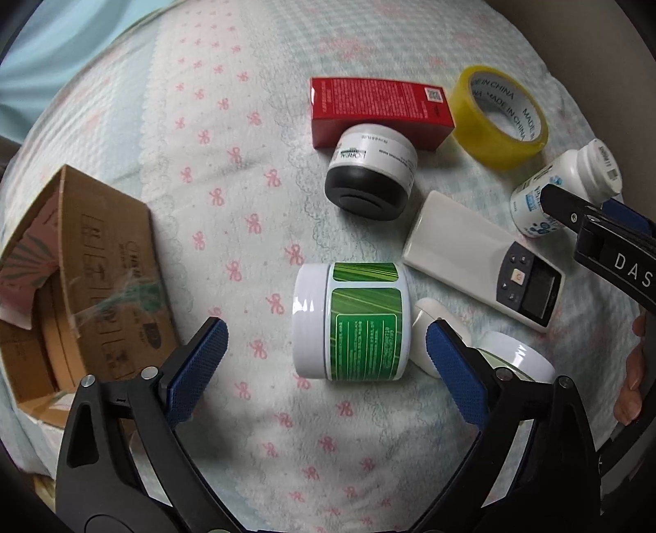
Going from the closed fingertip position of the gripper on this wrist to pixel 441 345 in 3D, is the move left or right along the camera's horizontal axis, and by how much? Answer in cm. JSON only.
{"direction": "right", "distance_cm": 4.9}

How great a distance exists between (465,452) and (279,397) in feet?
0.549

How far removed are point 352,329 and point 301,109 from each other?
18.6 centimetres

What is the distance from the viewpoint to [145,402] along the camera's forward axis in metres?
0.052

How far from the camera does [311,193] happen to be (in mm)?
187

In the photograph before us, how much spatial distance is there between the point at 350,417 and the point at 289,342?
7.4 centimetres

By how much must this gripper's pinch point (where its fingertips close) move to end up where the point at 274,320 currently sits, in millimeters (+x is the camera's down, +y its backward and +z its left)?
(12, -45, 38)

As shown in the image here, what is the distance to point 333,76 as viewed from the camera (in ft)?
0.670

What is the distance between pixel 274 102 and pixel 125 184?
0.183 m

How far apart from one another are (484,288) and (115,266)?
0.254 meters

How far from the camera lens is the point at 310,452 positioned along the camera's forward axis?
0.509 feet

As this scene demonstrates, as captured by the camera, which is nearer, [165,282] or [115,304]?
[115,304]

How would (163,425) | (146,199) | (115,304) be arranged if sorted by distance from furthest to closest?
(146,199), (115,304), (163,425)

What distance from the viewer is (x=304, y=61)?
0.210m

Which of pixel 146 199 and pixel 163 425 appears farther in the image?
pixel 146 199

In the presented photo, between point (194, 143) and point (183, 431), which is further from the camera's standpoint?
point (194, 143)

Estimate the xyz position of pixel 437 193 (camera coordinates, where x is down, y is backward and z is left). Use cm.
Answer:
(-4.5, -17.0, -8.0)

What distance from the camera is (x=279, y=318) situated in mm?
175

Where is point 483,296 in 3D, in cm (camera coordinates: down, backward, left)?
(3.0, -15.8, -11.2)

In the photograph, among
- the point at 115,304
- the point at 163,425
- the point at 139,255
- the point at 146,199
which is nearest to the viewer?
the point at 163,425

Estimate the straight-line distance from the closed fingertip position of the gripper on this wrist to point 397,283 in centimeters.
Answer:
4.2

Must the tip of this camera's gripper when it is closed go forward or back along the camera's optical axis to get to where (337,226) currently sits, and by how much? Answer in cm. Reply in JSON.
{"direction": "forward", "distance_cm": 5.1}

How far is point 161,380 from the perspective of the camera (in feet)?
0.212

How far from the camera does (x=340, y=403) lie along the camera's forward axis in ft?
0.530

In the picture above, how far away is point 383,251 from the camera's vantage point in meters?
0.177

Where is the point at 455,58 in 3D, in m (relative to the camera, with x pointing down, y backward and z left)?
(-0.233, -0.202, -0.150)

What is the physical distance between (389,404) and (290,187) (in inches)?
7.05
